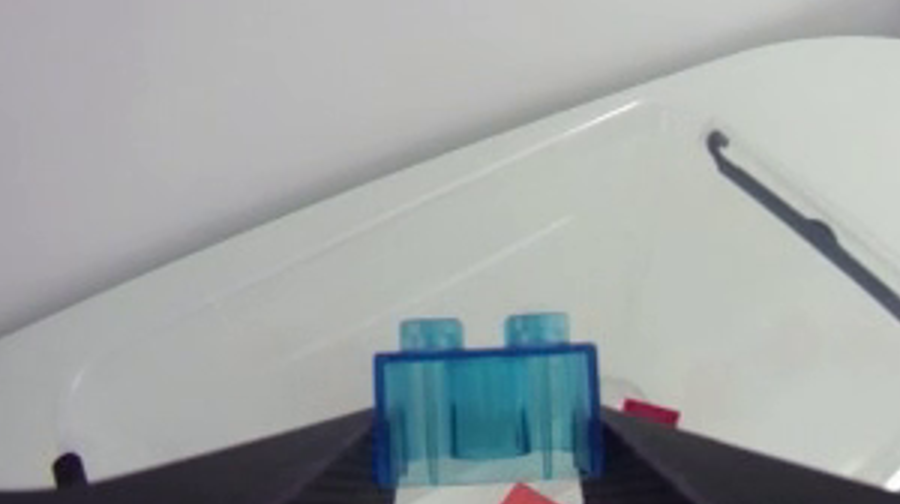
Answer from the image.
Check the length of the translucent blue brick at (487, 412). Report lengths in millimeters. Roughly is fine.
32 millimeters

What's the depth to the translucent blue brick at (487, 412) (millimeters)? Roughly is fine.
95 millimeters

